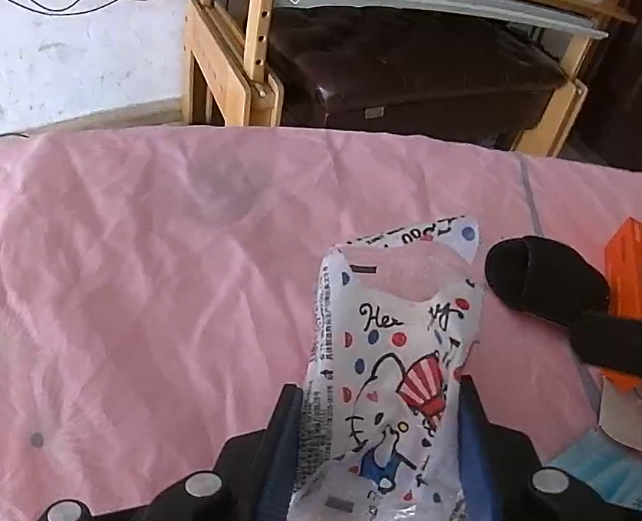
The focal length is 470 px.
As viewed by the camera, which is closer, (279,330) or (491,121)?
(279,330)

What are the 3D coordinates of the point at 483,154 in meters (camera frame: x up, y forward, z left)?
(0.060, 0.245, -0.089)

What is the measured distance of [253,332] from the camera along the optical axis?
14.9 centimetres

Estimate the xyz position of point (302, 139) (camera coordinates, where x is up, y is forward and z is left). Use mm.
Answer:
(59, 225, 10)

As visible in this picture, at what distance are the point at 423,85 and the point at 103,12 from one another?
36.54 inches

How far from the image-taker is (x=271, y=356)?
0.475 ft

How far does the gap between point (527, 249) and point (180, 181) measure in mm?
149

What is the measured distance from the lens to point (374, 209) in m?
0.200

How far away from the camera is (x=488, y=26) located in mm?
1299

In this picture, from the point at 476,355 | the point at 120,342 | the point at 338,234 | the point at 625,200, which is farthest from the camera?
the point at 625,200

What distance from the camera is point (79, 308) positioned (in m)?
0.139

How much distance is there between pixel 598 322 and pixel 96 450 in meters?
0.160

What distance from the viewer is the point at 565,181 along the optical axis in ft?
0.801

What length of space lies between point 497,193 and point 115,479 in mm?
208

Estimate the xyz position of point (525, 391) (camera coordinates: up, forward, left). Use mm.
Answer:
(-46, 150, -72)

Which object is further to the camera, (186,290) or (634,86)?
(634,86)

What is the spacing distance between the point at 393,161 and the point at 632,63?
1.924 metres

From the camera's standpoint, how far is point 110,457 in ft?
0.368

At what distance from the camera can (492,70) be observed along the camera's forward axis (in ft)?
3.537

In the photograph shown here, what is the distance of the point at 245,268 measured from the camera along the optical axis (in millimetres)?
166

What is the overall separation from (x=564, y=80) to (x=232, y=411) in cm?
144.7

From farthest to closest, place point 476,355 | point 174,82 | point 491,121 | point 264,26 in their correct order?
point 174,82
point 491,121
point 264,26
point 476,355

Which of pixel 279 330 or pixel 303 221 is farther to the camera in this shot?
pixel 303 221
